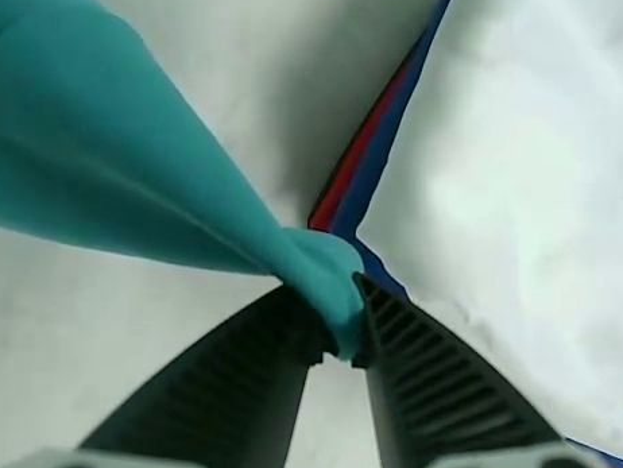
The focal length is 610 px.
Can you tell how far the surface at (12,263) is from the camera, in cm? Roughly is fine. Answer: Approx. 22 centimeters.
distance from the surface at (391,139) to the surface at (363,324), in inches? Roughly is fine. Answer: Approx. 3 inches.
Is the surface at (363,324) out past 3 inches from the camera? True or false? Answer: True.
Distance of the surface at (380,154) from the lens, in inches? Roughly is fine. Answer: Approx. 7 inches.
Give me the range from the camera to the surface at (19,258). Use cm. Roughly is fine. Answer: Approx. 22 centimeters.
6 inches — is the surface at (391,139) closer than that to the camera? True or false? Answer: False.
